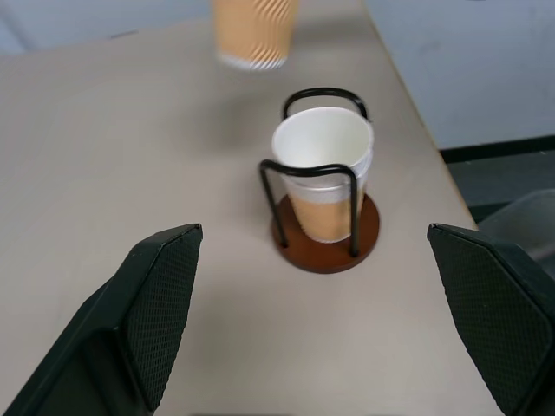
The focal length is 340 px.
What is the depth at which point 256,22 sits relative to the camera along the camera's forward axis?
23.3cm

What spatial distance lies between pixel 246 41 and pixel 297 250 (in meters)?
0.178

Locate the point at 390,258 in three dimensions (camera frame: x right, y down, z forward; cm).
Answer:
(10.0, 4.4, 30.2)

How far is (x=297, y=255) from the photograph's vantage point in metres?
0.313

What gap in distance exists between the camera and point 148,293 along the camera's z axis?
6.8 cm

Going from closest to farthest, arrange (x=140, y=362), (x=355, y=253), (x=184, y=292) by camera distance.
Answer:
1. (x=140, y=362)
2. (x=184, y=292)
3. (x=355, y=253)

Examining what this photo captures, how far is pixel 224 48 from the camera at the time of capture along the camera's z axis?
25.4cm

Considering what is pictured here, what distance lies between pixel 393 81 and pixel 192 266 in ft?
1.443

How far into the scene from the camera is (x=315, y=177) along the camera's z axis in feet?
0.769

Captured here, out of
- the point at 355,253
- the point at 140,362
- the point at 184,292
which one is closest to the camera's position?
the point at 140,362

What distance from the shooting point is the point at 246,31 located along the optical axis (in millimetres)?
237

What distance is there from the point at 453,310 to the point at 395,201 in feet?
0.847

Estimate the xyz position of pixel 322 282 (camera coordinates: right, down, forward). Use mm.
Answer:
(39, 64, 300)

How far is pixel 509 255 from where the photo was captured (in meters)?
0.073

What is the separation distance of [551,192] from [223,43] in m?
0.424

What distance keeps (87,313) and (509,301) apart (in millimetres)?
81

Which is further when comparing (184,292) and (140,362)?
(184,292)

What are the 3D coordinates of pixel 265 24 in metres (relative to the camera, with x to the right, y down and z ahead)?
(-0.008, -0.128, 0.235)

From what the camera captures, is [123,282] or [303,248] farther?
[303,248]

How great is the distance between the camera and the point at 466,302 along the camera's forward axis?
84mm

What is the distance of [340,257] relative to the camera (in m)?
0.303

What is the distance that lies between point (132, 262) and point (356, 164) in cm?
18.1
